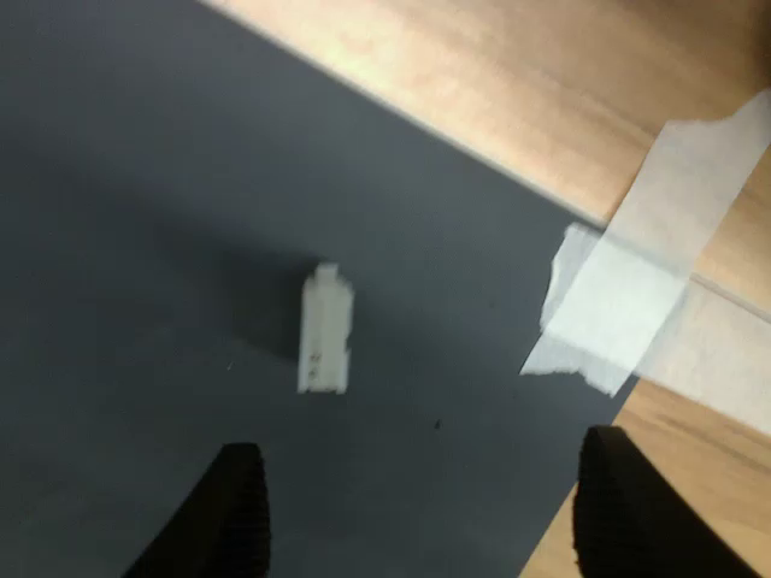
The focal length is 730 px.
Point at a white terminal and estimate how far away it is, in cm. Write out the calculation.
Location: (328, 294)
Endpoints: (323, 392), (329, 264)
Apparent span = sqrt((329 - 323)^2 + (392 - 264)^2) = 128 px
Actual span: about 3.4 cm
Distance from the camera = focal length * actual span / apparent span = 730 * 3.4 / 128 = 19.4 cm
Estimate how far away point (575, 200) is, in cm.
19.9
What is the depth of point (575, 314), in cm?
20.7
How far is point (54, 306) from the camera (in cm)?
18.5
